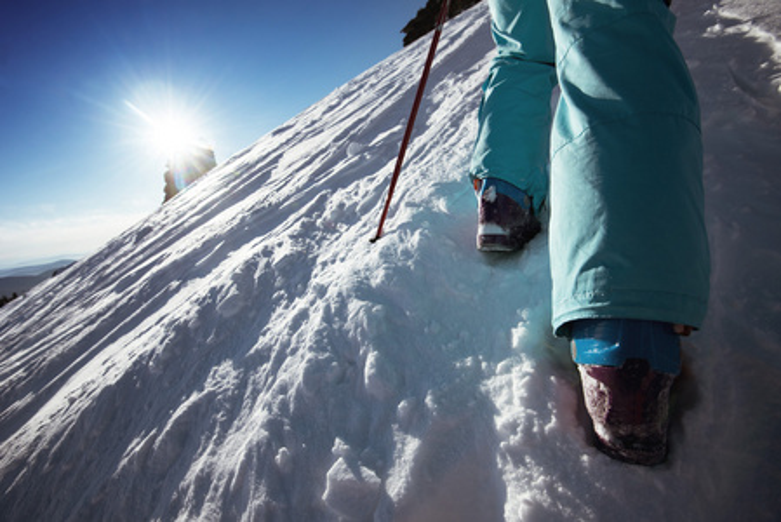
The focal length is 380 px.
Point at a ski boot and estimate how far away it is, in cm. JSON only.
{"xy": [628, 385], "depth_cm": 41.6}
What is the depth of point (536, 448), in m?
0.498
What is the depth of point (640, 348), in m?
0.399
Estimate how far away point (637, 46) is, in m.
0.439
